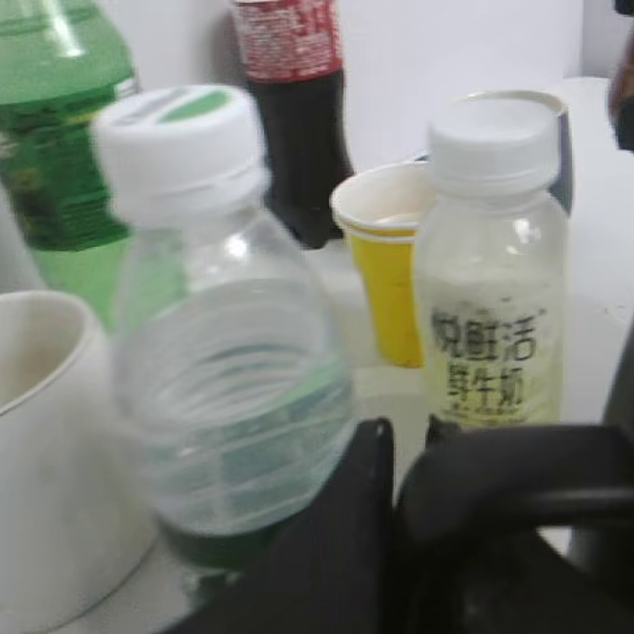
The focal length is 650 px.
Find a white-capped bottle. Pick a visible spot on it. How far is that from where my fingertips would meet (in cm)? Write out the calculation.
Where the fingertips would meet: at (406, 465), depth ≈ 12.0 cm
White-capped bottle: at (492, 241), depth ≈ 19.7 cm
Forward = object depth − fingertip depth = 19.7 − 12.0 = 7.7 cm
Right of the fingertips ≈ 2.8 cm
Down from the fingertips ≈ -4.8 cm
Total distance = √(forward² + right² + down²) = √(7.7² + 2.8² + (-4.8)²) = 9.5 cm
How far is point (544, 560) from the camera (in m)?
0.07
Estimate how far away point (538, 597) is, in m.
0.07
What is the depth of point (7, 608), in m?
0.21
